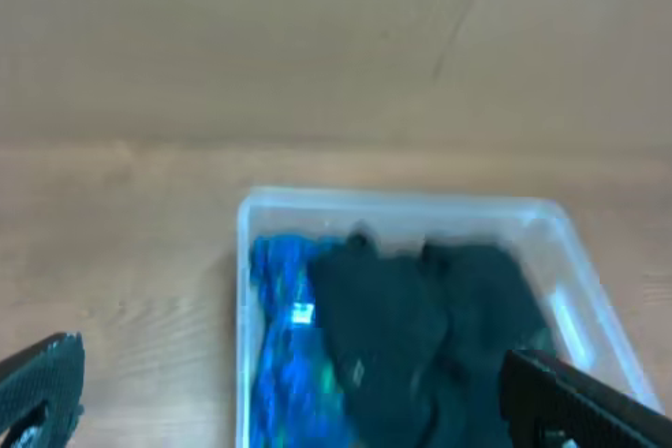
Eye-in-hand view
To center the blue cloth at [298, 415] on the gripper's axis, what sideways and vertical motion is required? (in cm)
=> 0.2 centimeters to the right; 25.9 centimeters down.
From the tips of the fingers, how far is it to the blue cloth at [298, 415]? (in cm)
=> Roughly 32.1 centimeters.
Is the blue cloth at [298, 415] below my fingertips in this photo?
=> Yes.
